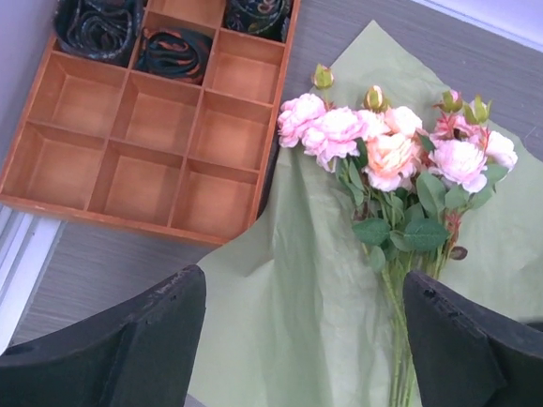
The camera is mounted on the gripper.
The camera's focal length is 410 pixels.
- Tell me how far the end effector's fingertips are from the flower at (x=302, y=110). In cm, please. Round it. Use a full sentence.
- Right now, the flower at (x=302, y=110) is 35 cm from the gripper tips.
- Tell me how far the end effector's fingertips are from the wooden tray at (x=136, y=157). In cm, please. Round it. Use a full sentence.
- Right now, the wooden tray is 39 cm from the gripper tips.
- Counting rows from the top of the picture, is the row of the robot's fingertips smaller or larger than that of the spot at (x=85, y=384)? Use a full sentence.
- The row number is smaller for the robot's fingertips.
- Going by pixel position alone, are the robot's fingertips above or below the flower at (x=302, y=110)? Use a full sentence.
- The robot's fingertips appear below the flower at (x=302, y=110) in the frame.
